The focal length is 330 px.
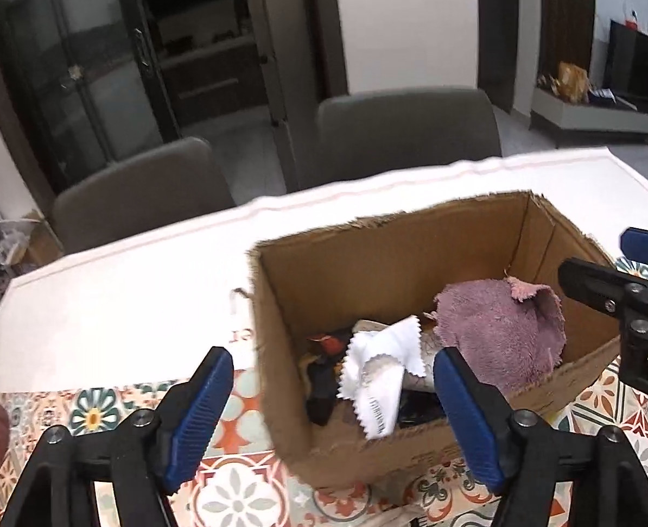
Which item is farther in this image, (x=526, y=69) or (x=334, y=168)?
(x=526, y=69)

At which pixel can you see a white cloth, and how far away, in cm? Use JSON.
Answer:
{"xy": [381, 374], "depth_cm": 20.7}

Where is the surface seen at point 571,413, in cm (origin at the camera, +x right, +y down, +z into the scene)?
(23.7, 14.4, 23.1)

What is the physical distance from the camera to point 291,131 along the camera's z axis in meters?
1.509

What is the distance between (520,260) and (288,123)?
1.421 meters

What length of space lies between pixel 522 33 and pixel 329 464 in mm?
3031

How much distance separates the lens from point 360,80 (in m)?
1.170

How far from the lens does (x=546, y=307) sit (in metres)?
0.231

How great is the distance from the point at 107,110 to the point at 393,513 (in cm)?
160.5

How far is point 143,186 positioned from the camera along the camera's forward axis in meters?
0.525

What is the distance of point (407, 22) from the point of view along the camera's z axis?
1009mm

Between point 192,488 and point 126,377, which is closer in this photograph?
point 192,488

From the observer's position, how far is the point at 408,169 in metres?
0.589

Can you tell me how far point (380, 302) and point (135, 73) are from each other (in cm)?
138.6

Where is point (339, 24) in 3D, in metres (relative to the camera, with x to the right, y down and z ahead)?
(0.050, -0.875, 0.994)

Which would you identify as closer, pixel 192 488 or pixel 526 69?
pixel 192 488

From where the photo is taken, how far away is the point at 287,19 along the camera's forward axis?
111.9 cm

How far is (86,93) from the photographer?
1027 millimetres
